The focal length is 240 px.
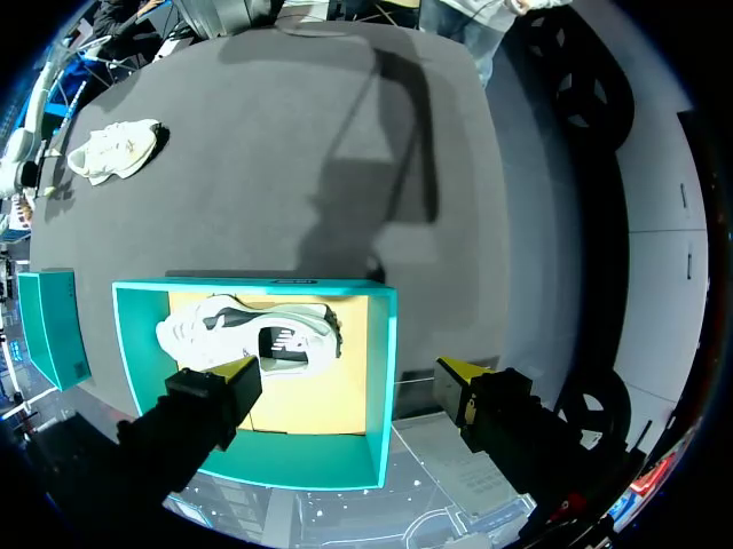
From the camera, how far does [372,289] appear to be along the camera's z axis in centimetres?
23.5

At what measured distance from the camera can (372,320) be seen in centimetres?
34.0

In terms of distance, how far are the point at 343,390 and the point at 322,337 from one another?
16.3 centimetres

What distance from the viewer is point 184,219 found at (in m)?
0.336

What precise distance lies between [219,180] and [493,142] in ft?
1.742

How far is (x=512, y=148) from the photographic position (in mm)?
404

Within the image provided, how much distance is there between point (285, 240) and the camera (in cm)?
35.9

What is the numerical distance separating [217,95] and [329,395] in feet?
2.013

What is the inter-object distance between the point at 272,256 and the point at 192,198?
0.616ft

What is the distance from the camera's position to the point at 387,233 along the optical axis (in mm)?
376

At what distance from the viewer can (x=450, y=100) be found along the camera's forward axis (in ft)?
1.241

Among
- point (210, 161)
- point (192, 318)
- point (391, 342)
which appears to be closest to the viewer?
point (391, 342)

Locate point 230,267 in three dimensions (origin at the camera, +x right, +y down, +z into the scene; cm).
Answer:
(-20.4, -1.1, 35.0)

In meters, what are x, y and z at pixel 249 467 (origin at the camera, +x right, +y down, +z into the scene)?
(-0.173, 0.308, 0.263)

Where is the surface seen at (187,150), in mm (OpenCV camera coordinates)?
(-321, -232, 327)

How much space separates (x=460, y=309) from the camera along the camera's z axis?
0.398 meters

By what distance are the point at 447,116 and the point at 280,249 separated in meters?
0.402

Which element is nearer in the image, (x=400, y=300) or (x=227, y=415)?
(x=227, y=415)

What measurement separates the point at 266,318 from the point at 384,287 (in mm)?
142

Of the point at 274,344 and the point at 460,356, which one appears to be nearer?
the point at 274,344

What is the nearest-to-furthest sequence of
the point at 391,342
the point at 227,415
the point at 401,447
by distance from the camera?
the point at 227,415 < the point at 391,342 < the point at 401,447

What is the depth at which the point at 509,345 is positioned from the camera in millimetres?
420

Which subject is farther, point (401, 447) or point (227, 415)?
point (401, 447)
